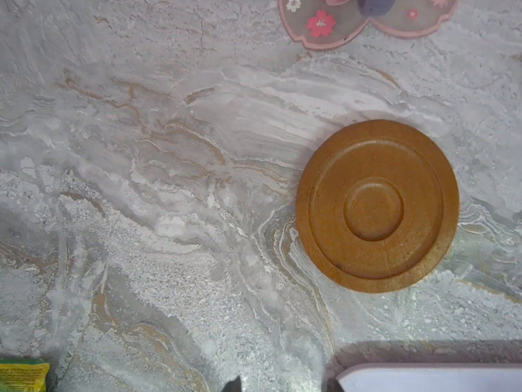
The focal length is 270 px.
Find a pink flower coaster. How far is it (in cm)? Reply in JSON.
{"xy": [322, 22], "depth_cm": 18.8}
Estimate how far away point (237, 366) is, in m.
0.214
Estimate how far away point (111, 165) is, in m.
0.209
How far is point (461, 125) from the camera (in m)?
0.188
